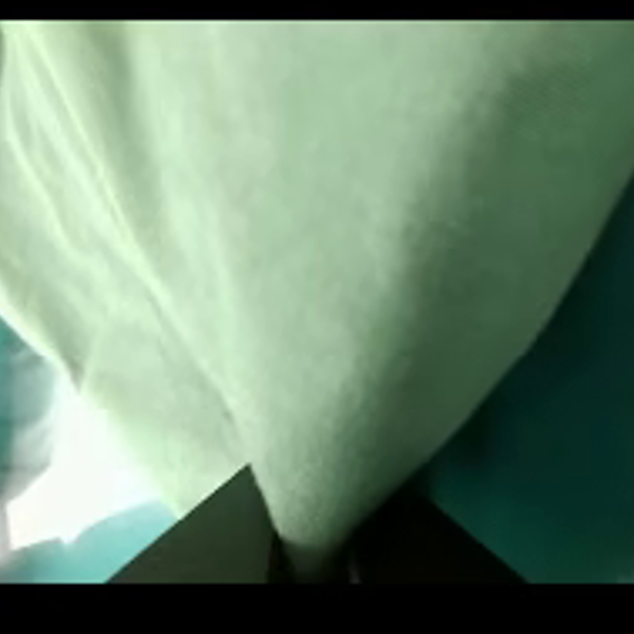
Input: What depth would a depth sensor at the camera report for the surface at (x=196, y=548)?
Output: 0.111 meters
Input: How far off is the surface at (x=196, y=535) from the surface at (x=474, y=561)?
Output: 0.041 meters
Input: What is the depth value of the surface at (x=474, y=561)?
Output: 0.107 meters
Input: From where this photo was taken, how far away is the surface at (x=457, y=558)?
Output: 0.108 meters
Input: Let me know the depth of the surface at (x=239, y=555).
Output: 0.111 meters
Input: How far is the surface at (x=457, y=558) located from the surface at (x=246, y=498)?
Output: 0.039 meters
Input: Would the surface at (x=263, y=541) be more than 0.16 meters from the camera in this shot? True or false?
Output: false
